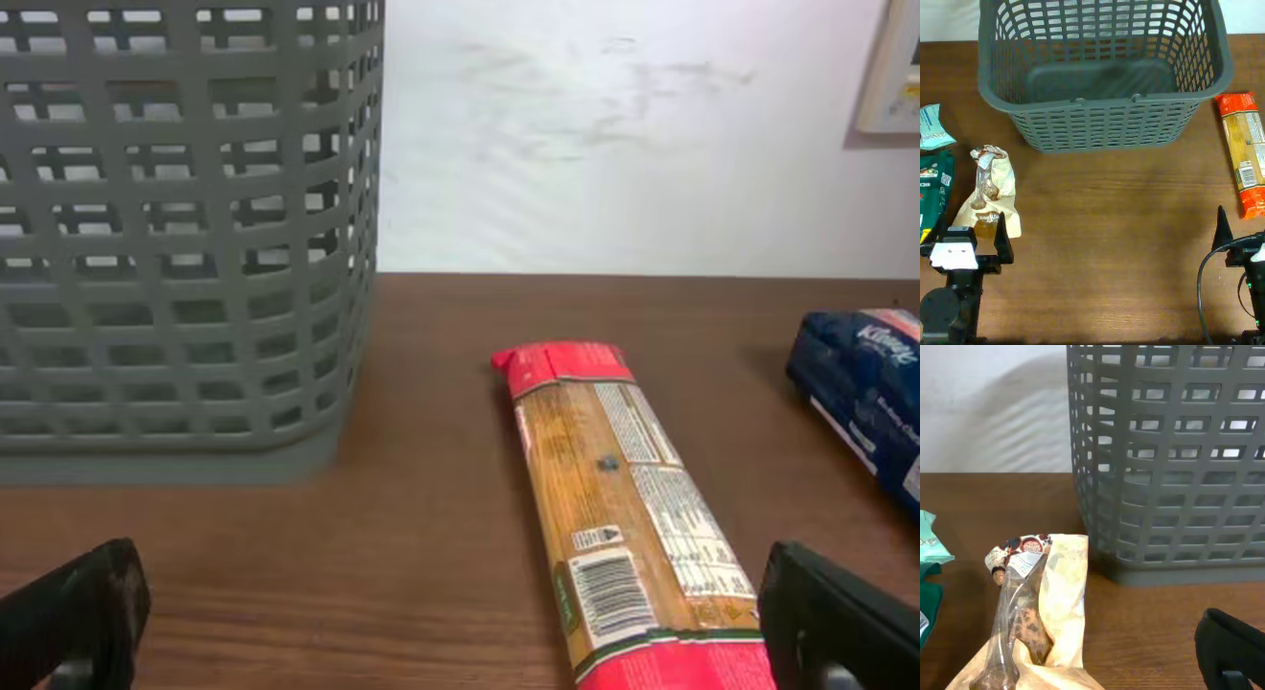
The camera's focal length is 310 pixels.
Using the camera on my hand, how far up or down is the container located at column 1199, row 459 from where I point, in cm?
Up 0.6 centimeters.
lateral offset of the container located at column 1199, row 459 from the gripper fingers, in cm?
Right 12.0 centimeters.
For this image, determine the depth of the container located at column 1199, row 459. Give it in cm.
24.6 centimeters.
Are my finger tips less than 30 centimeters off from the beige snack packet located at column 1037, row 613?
Yep.
